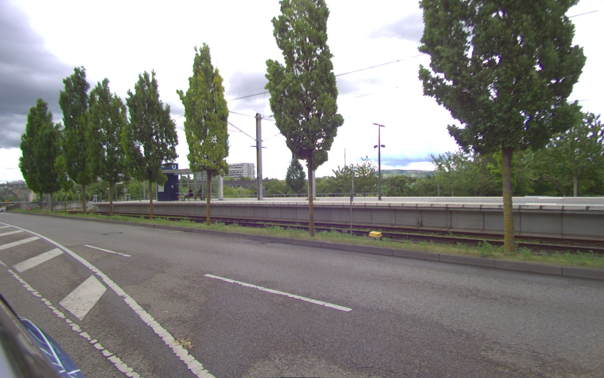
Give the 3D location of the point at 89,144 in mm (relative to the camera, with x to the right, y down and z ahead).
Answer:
(-16277, -3294, 24556)

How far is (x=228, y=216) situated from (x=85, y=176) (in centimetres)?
1202

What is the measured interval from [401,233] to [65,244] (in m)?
11.8

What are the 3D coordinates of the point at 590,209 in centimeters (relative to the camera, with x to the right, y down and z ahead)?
(929, 66, 996)

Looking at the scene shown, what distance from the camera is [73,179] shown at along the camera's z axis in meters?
24.2

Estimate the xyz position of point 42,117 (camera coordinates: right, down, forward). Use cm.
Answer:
(-2851, -768, 3507)

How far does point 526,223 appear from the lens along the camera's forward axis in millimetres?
11560

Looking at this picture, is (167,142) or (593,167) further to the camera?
(593,167)

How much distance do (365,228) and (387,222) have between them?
148cm

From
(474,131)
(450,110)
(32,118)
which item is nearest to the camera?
(474,131)

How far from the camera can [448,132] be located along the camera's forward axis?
816cm

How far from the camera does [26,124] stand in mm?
34476

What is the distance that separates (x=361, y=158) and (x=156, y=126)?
67.8 feet

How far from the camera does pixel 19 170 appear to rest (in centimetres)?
3408

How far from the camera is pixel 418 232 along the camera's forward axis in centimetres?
1257

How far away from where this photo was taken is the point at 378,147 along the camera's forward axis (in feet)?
57.5

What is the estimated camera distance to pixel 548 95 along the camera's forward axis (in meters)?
6.40

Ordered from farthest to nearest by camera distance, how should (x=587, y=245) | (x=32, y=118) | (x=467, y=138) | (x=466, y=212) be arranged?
(x=32, y=118) > (x=466, y=212) > (x=587, y=245) > (x=467, y=138)

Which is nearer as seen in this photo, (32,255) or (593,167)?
(32,255)

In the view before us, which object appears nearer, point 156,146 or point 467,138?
point 467,138

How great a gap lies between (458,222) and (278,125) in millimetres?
8384

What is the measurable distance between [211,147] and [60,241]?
6.35 m

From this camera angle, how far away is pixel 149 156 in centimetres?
1702
